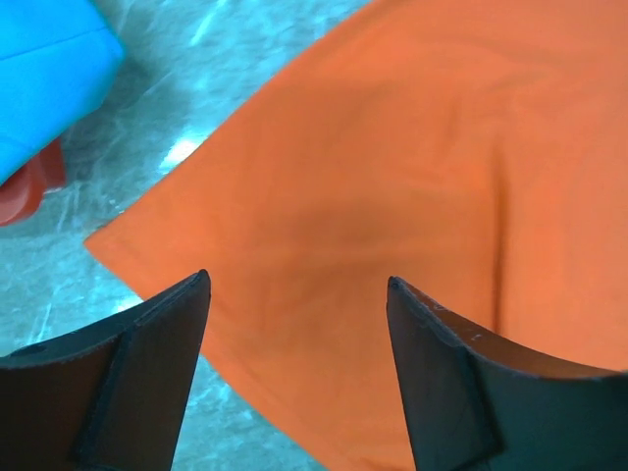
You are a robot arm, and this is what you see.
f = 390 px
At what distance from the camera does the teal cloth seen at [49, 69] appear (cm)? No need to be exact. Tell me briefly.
Approximately 15 cm.
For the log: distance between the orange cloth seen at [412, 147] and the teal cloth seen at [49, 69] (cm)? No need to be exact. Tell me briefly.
About 22 cm, straight-line.
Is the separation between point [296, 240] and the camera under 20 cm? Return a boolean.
False
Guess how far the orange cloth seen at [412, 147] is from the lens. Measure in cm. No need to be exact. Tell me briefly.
Depth: 28 cm.
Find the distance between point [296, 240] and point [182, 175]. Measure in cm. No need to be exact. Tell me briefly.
9 cm
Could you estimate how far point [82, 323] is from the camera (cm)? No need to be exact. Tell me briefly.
Approximately 26 cm.
